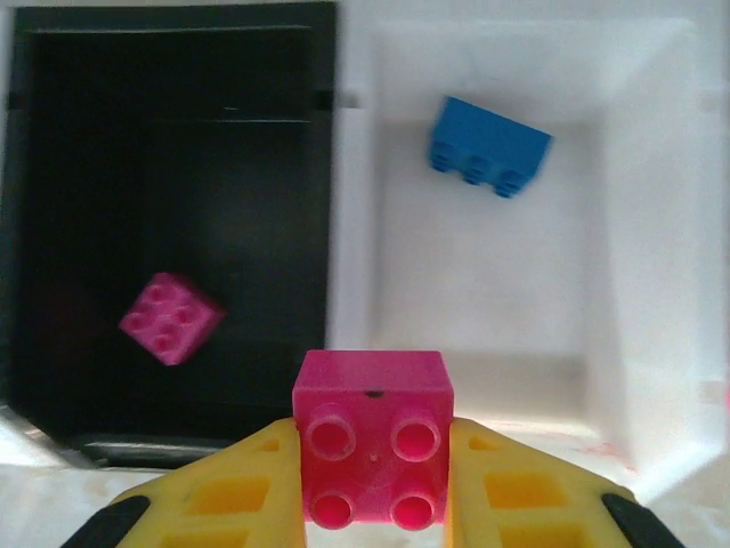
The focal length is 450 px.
lens-to-magenta plastic brick at [374, 422] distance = 8 cm.
the magenta plastic brick at [374, 422] physical width = 3 cm.
